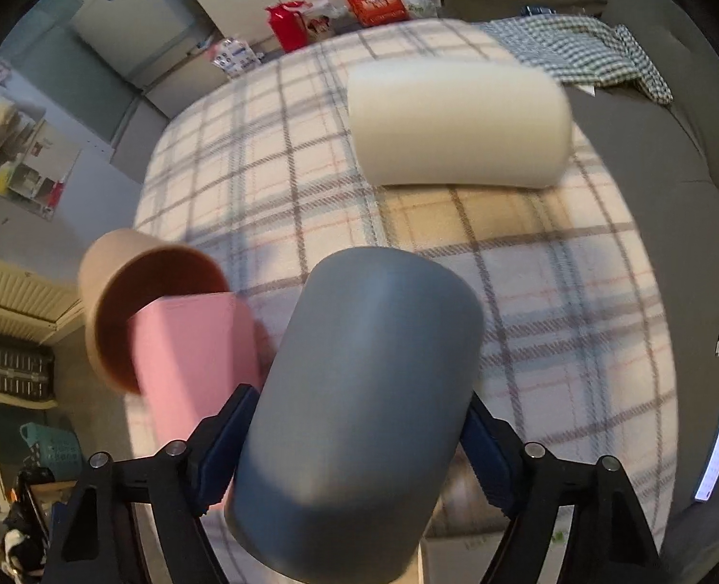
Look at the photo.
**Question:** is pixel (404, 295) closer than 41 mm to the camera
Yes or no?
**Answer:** no

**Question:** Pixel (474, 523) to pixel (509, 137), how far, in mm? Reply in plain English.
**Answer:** Around 180 mm.

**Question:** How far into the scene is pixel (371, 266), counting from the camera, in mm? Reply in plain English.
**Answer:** 87 mm, roughly.

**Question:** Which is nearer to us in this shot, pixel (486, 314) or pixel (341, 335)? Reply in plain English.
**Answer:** Pixel (341, 335), it seems.

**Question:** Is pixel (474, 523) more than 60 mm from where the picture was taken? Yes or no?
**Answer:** yes

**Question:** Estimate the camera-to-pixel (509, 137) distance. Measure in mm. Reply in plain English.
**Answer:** Pixel (509, 137) sits about 101 mm away.

